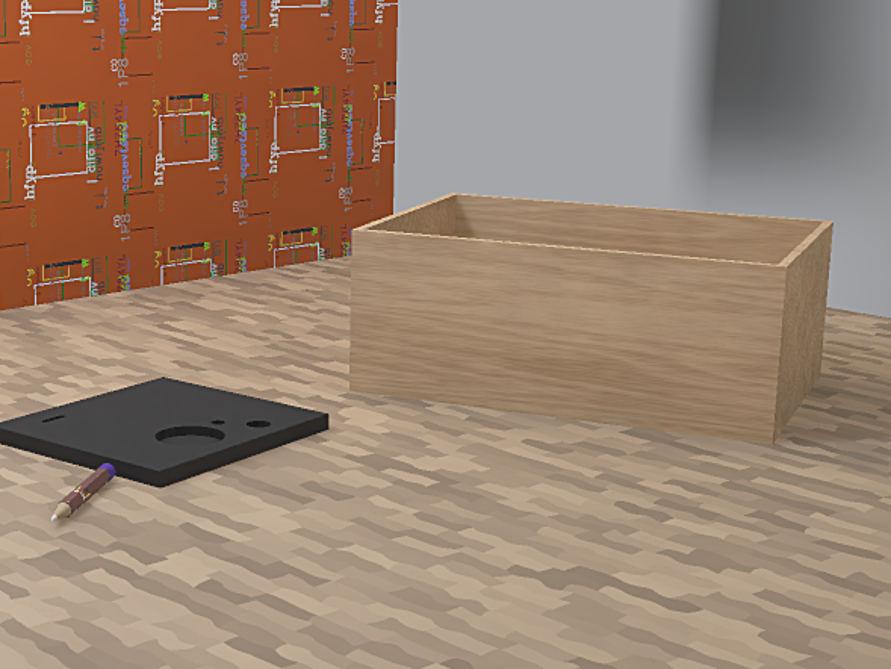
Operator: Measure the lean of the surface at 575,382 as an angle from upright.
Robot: about 0 degrees
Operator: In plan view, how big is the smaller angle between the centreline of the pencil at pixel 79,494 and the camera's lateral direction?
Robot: about 82 degrees
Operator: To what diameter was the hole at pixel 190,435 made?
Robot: about 0.05 m
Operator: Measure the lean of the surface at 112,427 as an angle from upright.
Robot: about 90 degrees
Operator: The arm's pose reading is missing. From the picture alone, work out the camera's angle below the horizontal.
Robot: about 13 degrees
